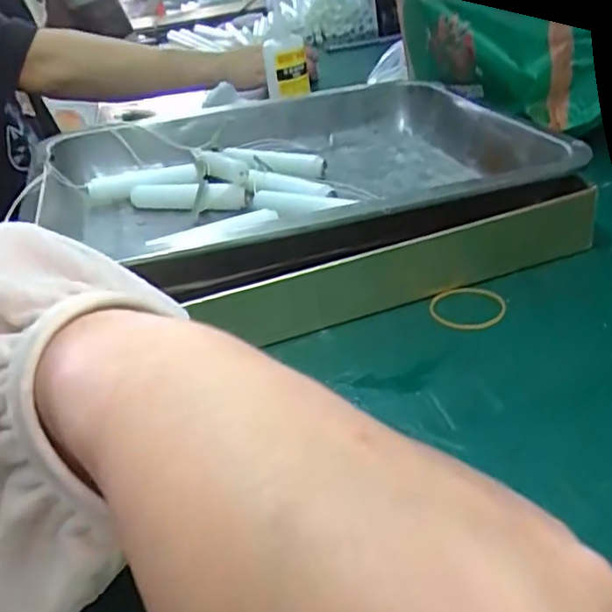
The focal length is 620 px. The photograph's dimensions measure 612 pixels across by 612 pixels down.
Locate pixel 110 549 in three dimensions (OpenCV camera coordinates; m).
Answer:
(-0.056, 0.069, 0.177)

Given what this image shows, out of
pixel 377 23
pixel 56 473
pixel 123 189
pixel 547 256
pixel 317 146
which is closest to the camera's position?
pixel 56 473

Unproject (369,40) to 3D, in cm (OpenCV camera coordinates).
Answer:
(11.4, -47.8, 111.8)

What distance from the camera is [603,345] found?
0.32 m

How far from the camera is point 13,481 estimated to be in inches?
6.65

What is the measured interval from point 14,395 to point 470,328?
0.25m

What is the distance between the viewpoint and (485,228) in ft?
1.20

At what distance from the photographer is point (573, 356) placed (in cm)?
31.9

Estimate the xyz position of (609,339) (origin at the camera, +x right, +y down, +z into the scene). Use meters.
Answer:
(0.160, 0.018, 0.327)

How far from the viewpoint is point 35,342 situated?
16.1 centimetres

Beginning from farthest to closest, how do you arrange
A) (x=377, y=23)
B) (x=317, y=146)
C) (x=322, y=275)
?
(x=377, y=23), (x=317, y=146), (x=322, y=275)

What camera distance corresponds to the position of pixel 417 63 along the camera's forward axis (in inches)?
24.57

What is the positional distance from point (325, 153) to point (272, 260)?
23.4 cm

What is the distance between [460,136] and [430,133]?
0.05 m

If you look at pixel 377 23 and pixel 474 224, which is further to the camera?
pixel 377 23

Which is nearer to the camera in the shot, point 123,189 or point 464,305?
point 464,305

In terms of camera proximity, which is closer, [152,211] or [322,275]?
[322,275]

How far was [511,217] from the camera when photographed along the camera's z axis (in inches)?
14.53

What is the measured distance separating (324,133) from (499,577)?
1.715 ft

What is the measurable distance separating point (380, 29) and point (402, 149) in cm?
67.5

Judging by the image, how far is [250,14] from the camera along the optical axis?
1372 mm

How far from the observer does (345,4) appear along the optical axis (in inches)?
46.56

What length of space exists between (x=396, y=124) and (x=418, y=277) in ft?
0.84
